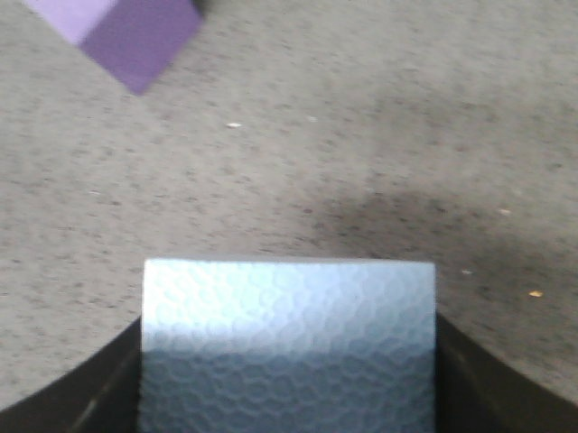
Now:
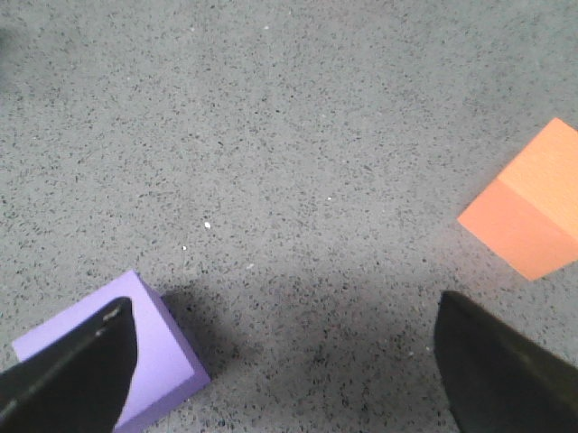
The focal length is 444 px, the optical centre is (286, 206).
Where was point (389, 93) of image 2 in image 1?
out of view
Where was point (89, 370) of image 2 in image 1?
on the gripper
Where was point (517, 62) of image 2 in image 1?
out of view
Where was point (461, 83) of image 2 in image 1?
out of view
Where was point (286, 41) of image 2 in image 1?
out of view
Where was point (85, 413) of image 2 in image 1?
on the gripper
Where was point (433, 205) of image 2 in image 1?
out of view
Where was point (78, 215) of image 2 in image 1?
out of view
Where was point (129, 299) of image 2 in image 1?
moved
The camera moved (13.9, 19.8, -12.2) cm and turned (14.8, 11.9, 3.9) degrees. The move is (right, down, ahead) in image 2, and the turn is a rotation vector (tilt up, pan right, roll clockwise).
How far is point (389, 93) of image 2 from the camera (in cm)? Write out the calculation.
In image 1: out of view, so can't triangulate
Estimated depth ~ 34.2 cm
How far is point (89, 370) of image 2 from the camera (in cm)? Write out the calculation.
In image 1: it moves with the camera, so can't triangulate
Estimated depth ~ 9.0 cm
